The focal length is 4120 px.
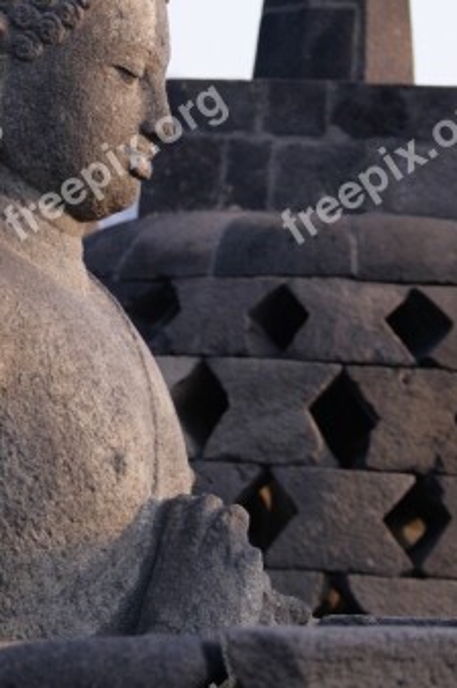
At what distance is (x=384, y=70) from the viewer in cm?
1570

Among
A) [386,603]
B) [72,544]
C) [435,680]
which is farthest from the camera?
[386,603]

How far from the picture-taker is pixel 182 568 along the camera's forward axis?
6.30m

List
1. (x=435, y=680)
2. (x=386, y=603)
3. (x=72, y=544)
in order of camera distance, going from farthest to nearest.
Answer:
1. (x=386, y=603)
2. (x=72, y=544)
3. (x=435, y=680)

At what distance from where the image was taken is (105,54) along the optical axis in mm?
6703

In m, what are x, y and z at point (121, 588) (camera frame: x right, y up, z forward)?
(-0.17, -0.38, 6.38)

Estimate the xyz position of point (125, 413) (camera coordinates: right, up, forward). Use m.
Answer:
(-0.16, -0.11, 6.49)

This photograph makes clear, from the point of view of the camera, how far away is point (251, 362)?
14.3 metres

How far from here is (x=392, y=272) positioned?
14.4 meters

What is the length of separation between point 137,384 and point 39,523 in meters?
0.46

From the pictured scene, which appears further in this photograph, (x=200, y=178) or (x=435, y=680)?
(x=200, y=178)

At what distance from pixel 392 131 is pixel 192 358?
1.35m

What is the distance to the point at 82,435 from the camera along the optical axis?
6.33 metres

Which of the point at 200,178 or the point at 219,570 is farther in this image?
the point at 200,178

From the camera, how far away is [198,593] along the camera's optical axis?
246 inches

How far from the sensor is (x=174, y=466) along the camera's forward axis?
22.1 ft

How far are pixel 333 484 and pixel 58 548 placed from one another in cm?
777

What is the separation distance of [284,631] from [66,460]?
121 cm

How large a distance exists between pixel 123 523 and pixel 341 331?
778 cm

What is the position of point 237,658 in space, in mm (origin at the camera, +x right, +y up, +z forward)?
(11, -390, 5130)

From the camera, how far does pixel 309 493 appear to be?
1403 cm

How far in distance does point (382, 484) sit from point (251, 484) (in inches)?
17.6
